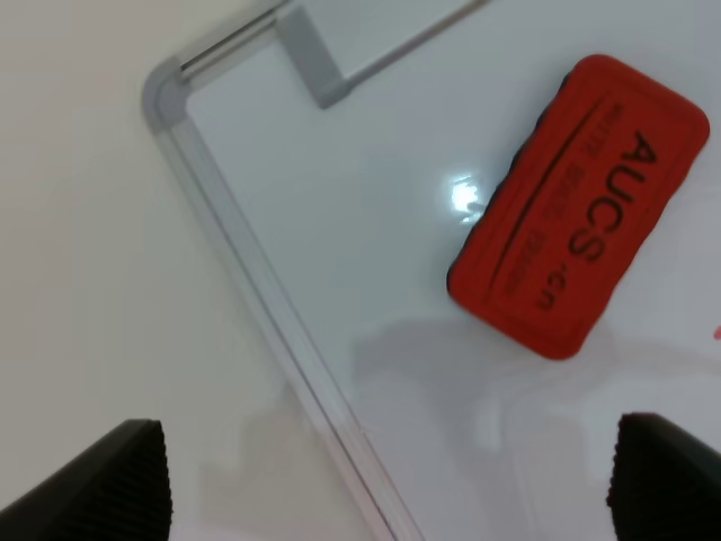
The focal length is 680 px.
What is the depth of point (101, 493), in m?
0.091
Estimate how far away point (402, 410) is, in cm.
26.5
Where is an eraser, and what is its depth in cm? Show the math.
Location: (581, 202)
Endpoints: (501, 330), (654, 80)
Size in pixels = √((654 − 501)² + (330 − 80)²) = 293 px
Actual size ≈ 10.2 cm
Depth = focal length × actual size ÷ size in pixels = 680 × 10.2 ÷ 293 = 23.7 cm
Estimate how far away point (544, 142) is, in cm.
24.8
